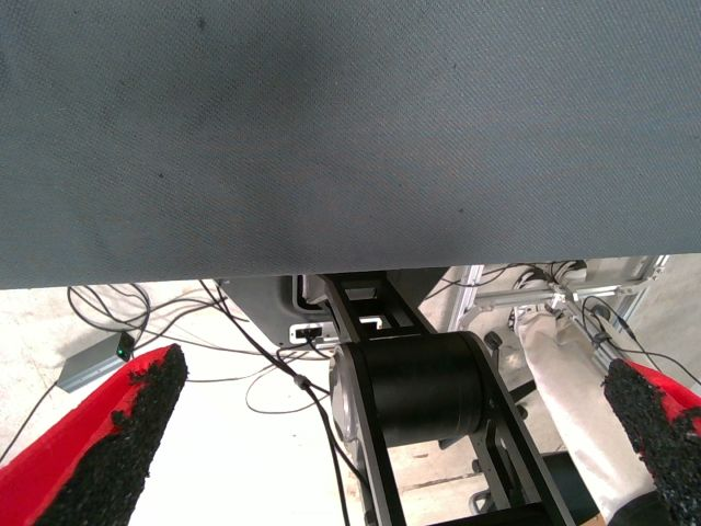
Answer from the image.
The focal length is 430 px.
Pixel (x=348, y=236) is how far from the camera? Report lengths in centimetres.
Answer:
15.7 centimetres.
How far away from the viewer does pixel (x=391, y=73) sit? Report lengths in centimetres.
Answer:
12.8 centimetres.
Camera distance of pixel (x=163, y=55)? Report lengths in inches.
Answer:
4.4 inches.
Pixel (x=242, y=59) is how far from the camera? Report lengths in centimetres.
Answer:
11.7 centimetres.
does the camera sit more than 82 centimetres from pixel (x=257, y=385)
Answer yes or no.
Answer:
Yes.
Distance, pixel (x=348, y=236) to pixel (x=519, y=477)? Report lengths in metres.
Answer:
0.359 metres.
